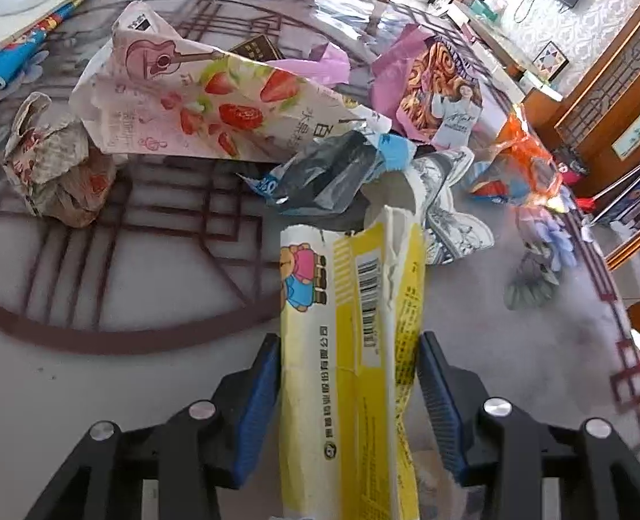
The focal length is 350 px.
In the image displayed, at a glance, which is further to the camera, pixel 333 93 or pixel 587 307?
pixel 587 307

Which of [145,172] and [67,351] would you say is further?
[145,172]

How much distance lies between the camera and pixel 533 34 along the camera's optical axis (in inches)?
88.30

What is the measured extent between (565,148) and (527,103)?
1.530 ft

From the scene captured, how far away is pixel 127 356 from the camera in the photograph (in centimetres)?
13.5

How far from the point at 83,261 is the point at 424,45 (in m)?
0.264

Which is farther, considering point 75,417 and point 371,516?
point 75,417

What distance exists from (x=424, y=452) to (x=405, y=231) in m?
0.113

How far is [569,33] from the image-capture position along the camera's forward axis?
73.47 inches

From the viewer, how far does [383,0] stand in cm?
53.1

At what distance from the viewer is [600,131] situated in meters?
1.705

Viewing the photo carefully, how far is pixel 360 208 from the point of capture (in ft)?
0.716

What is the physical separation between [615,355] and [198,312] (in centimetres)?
32.5

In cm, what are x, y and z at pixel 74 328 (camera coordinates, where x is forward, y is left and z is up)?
(13.2, 11.4, -3.2)

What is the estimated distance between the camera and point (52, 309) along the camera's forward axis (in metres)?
0.132

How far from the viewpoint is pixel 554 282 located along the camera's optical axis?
0.241 m

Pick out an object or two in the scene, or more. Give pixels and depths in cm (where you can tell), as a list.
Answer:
- silver-blue wrapper [331, 173]: 15.8 cm
- torn yellow carton [349, 426]: 9.9 cm
- orange bag [520, 168]: 23.3 cm
- pink snack bag [439, 94]: 25.0 cm
- glass table [67, 408]
- strawberry-print bag [192, 105]: 14.2 cm

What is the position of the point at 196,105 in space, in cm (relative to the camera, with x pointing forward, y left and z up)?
(14.2, 5.7, 6.9)
